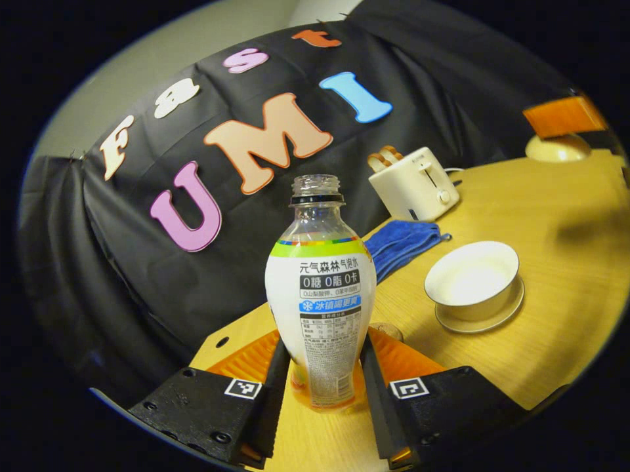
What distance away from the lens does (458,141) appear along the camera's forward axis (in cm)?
65.1

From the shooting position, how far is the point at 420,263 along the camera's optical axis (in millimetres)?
289

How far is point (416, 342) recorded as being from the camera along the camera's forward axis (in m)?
0.16

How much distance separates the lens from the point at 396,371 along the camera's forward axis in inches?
2.93

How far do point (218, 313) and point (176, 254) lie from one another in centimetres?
27.0

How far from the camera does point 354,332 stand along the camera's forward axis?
9.2cm

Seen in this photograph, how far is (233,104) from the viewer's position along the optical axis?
601mm

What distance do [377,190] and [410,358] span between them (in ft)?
1.64

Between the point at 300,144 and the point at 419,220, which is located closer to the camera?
the point at 419,220

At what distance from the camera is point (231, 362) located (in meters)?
0.08

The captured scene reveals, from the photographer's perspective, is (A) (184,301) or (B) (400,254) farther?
(A) (184,301)

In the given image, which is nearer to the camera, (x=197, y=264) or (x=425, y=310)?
(x=425, y=310)

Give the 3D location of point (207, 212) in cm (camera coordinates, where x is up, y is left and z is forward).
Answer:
(8.5, 34.4, 60.3)

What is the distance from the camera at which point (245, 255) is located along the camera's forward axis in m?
0.63

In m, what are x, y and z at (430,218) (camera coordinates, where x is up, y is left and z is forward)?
(0.042, -0.241, 0.390)

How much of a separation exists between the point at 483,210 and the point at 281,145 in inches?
24.23

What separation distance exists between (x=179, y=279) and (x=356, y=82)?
1.09 meters

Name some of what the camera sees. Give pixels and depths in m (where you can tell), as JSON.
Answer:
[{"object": "teacup", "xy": [474, 281], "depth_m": 0.126}, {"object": "boxy cream toaster", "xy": [415, 183], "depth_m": 0.383}, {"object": "water bottle", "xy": [321, 308]}, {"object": "round coaster", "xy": [390, 330], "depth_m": 0.190}]
